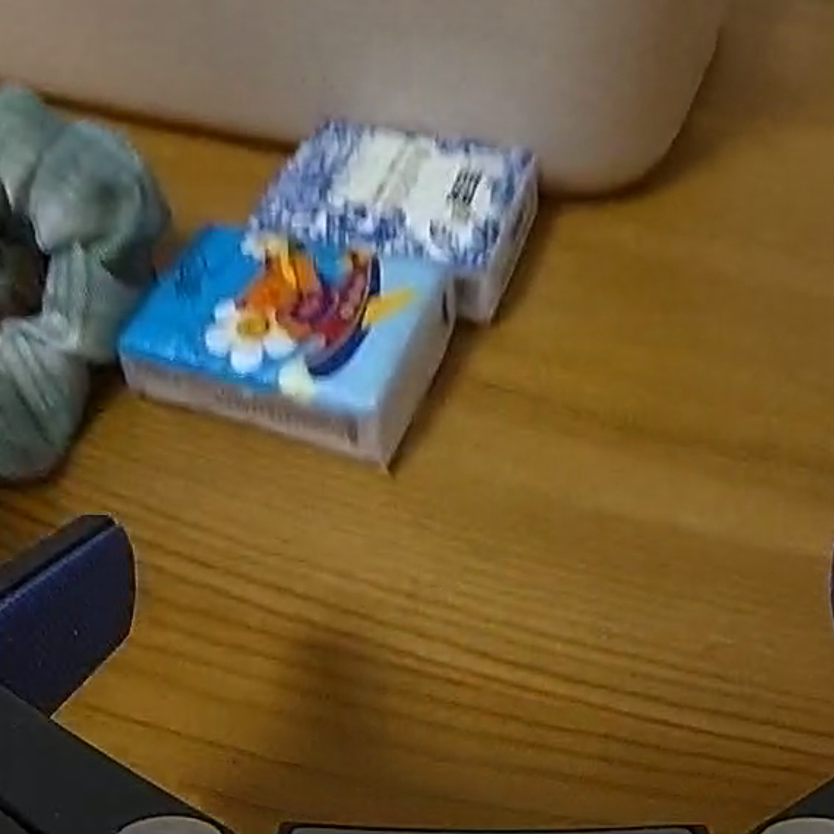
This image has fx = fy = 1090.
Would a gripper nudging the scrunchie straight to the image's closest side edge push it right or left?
left

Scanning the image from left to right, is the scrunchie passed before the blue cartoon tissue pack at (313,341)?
yes

